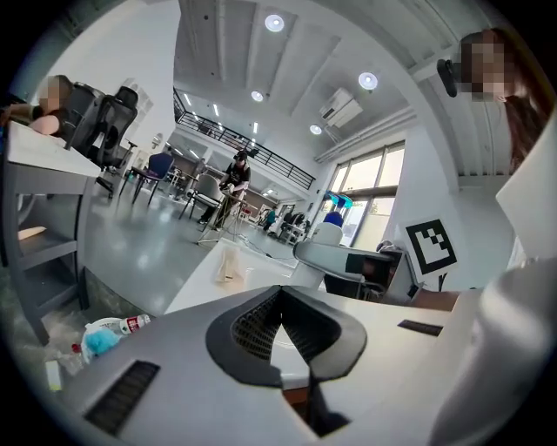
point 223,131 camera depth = 5.3 m
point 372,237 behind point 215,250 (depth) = 2.5 m
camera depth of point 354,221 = 3.6 m
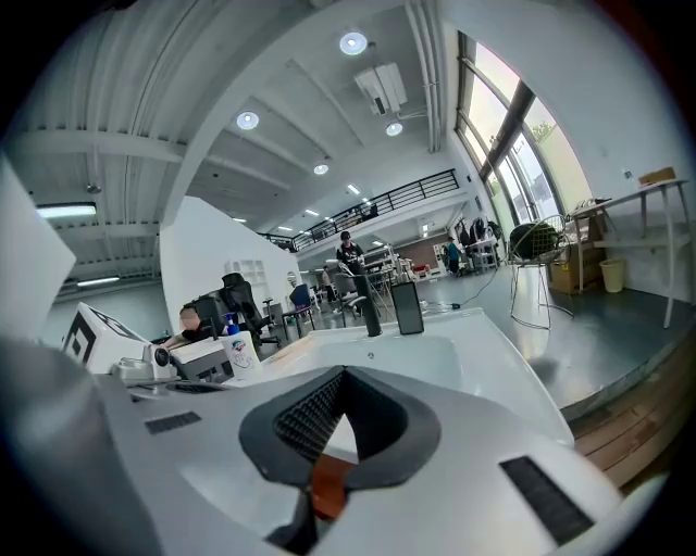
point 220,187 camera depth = 5.0 m
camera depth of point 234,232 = 3.6 m
